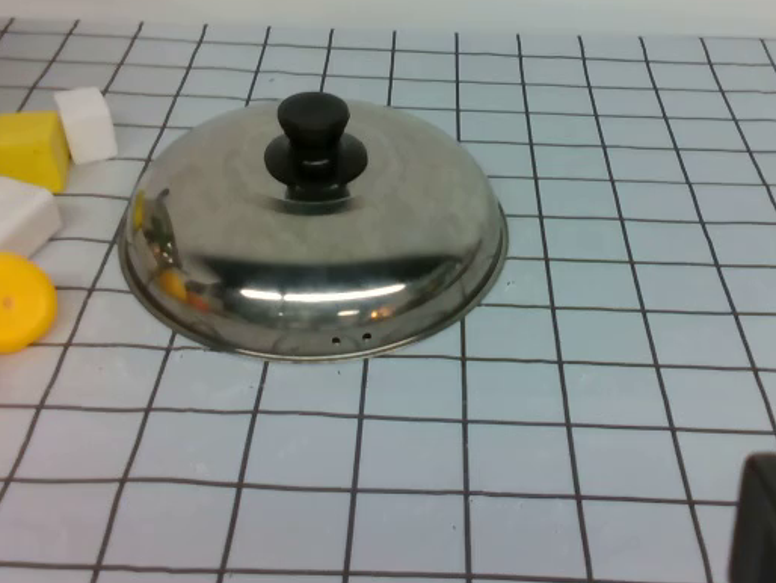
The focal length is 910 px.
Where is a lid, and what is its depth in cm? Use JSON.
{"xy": [311, 240], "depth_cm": 45.6}
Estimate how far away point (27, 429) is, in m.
0.410
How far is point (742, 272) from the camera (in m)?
0.522
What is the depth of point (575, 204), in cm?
56.2
